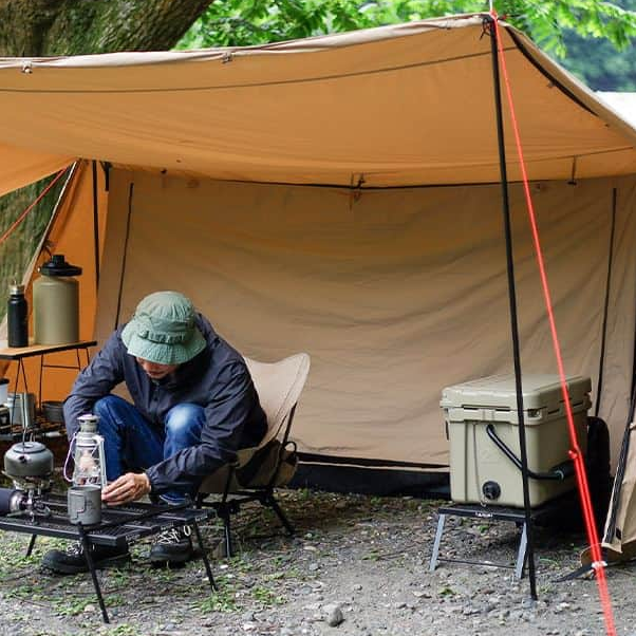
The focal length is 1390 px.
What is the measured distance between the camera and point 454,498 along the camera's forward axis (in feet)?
15.2

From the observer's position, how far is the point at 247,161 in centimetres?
533

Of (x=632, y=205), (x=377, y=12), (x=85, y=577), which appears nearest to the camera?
(x=85, y=577)

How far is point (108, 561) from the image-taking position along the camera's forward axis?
15.0 ft

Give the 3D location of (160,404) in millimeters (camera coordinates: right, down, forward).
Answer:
(-541, 295, 4744)

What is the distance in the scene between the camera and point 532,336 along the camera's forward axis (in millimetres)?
5534

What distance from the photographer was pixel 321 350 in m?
5.92

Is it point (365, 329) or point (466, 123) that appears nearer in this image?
point (466, 123)

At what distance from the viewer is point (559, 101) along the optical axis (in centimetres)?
418

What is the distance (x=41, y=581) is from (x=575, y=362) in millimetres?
2213

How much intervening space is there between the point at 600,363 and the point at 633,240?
48 cm

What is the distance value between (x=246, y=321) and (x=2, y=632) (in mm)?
2384

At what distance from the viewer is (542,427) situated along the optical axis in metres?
4.52

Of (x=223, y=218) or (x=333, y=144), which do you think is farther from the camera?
(x=223, y=218)

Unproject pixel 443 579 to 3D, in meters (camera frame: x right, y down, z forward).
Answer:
(0.40, 0.84, 4.50)

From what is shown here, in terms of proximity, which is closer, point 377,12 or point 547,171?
point 547,171

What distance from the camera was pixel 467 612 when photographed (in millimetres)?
4147

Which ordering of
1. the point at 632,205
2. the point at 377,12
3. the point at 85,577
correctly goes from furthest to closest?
the point at 377,12
the point at 632,205
the point at 85,577

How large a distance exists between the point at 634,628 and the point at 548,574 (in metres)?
0.57

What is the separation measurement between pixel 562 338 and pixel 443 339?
0.52 metres

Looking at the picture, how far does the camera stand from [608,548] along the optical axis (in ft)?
14.7

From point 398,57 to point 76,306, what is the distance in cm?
245

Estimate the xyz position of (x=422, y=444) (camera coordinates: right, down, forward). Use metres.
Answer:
(0.43, 0.52, 5.72)
